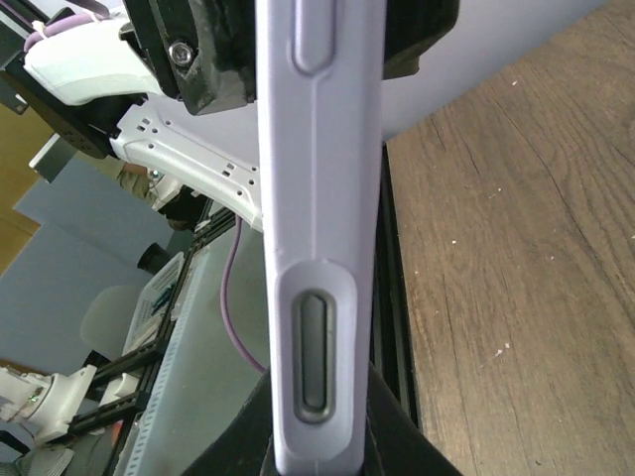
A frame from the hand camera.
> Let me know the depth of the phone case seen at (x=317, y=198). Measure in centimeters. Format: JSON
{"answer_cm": 4.0}
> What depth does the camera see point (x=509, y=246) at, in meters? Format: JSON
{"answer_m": 0.391}
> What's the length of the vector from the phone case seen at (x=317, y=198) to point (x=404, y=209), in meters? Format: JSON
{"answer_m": 0.512}
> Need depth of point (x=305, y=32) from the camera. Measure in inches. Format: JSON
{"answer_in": 1.4}
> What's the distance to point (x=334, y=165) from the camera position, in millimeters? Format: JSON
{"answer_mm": 40}
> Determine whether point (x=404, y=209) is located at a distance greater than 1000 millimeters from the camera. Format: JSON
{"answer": false}
